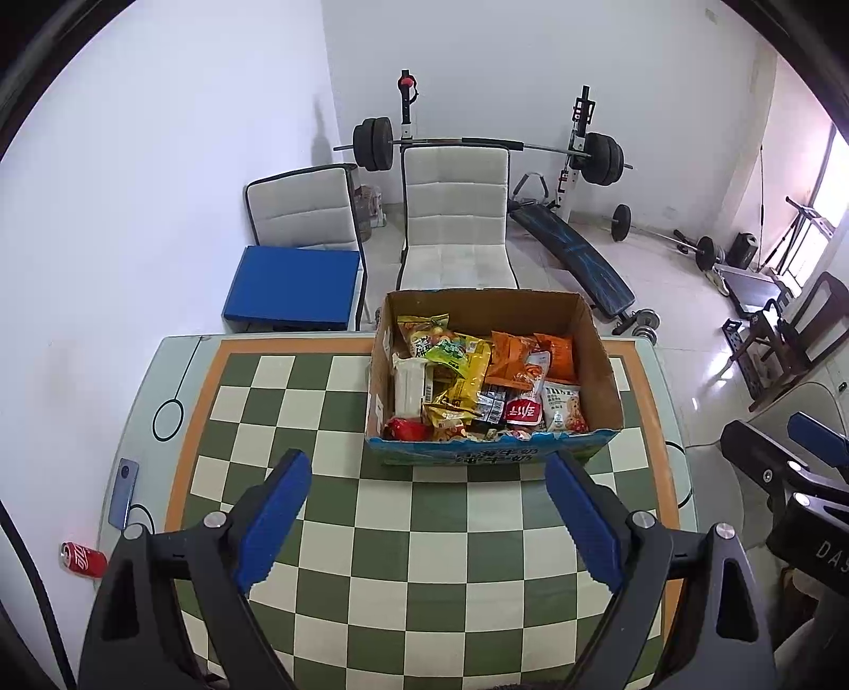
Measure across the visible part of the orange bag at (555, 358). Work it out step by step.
Actual size ≈ 7.8 cm
Edges: (553, 335), (559, 382)
Apparent size = √((559 - 553)² + (382 - 335)²) = 47 px
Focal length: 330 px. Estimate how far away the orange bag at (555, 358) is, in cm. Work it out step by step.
Distance = focal length × actual size / apparent size = 330 × 7.8 / 47 = 54.8 cm
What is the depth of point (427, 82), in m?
1.406
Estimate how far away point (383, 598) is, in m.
0.352
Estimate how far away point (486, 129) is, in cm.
163.9
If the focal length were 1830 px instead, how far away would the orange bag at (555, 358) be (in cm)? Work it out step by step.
Distance = focal length × actual size / apparent size = 1830 × 7.8 / 47 = 303.7 cm
